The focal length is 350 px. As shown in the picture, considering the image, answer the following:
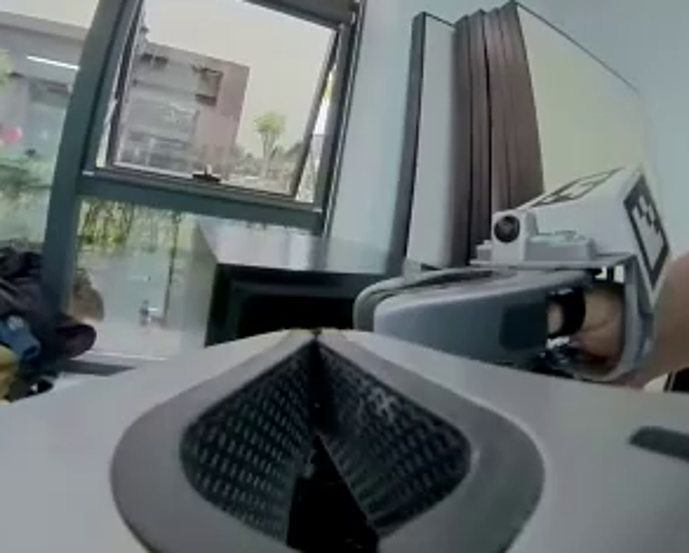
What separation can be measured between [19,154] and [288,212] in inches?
38.03

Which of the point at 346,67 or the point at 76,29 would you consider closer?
the point at 76,29

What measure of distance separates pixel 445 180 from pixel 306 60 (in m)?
0.73

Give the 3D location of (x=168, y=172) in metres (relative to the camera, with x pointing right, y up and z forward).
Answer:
(-0.614, 0.335, 1.108)

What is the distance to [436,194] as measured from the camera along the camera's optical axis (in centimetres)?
104.6

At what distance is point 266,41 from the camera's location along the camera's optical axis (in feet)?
3.65

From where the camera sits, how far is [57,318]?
93.1 cm

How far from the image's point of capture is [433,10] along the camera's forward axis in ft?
3.30

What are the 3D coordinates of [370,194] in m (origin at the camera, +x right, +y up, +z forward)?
(0.083, 0.253, 1.095)

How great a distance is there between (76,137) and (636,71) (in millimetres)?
2160

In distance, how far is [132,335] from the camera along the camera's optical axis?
121.3 centimetres

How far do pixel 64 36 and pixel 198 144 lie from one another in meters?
0.61

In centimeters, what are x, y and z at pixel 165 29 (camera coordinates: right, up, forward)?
(-63.3, 83.4, 94.3)

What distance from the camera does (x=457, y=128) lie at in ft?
3.29

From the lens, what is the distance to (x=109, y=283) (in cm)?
112.9

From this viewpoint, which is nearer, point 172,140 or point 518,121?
point 518,121

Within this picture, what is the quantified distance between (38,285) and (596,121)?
71.34 inches

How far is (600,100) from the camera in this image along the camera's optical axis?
3.100 ft

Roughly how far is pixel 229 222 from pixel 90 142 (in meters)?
0.54

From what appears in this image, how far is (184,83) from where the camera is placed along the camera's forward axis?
1039 mm
